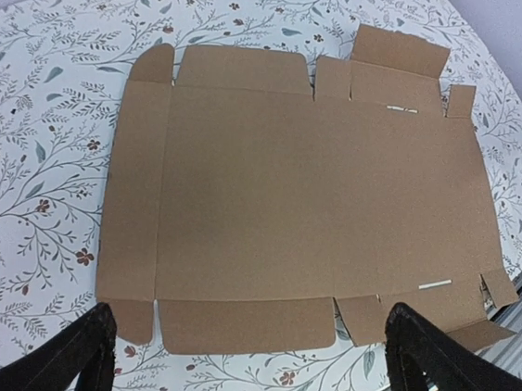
Question: What's the spacing between the jaw tips and the cardboard seen at (268, 198)? Answer in inches.
Answer: 9.8 inches

